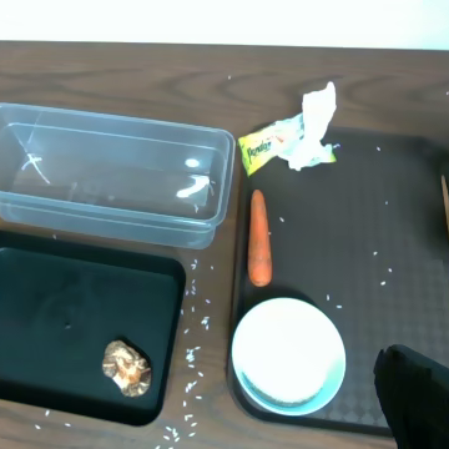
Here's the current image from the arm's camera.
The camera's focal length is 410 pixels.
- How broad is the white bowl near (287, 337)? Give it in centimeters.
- Roughly 11.9 cm.
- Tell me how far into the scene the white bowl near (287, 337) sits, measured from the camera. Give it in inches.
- Roughly 18.2 in.
